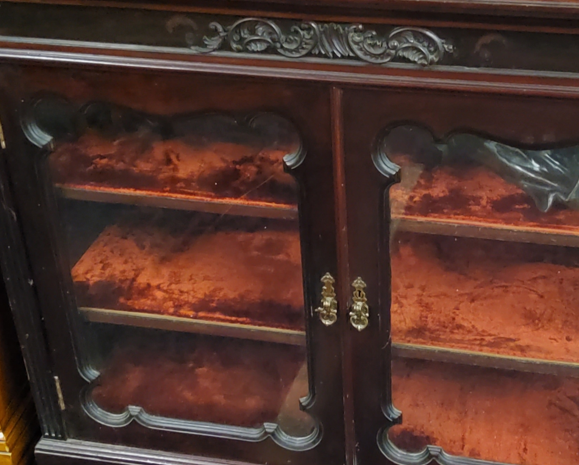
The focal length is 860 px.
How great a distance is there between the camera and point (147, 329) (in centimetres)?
127

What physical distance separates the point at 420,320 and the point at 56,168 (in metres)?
0.50

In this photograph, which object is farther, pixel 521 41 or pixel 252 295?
pixel 252 295

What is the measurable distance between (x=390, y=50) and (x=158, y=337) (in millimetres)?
595

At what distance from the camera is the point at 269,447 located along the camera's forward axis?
1.22 meters

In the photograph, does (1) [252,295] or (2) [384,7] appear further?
(1) [252,295]

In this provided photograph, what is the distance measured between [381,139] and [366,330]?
26 cm

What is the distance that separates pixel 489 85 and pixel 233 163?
0.35 m

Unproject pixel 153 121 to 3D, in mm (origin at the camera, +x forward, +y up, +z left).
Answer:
(1044, 134, 162)

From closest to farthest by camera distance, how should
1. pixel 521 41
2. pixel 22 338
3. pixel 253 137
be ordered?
pixel 521 41 → pixel 253 137 → pixel 22 338

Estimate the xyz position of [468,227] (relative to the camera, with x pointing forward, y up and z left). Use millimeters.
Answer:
(1008, 5, -213)

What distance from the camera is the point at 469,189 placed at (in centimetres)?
102

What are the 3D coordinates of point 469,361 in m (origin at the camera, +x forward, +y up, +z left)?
(1.10, -0.17, -0.23)

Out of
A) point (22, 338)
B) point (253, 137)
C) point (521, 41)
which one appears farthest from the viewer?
point (22, 338)

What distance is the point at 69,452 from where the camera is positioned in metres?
1.31

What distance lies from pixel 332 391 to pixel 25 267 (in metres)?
0.44

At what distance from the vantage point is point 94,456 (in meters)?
1.30

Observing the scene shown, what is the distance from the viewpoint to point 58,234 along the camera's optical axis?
3.80ft

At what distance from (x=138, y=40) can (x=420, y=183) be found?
361mm

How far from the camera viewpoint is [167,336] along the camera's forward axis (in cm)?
127

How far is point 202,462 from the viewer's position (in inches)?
49.9

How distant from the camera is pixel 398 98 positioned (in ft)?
3.01

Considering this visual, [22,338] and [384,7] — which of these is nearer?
[384,7]
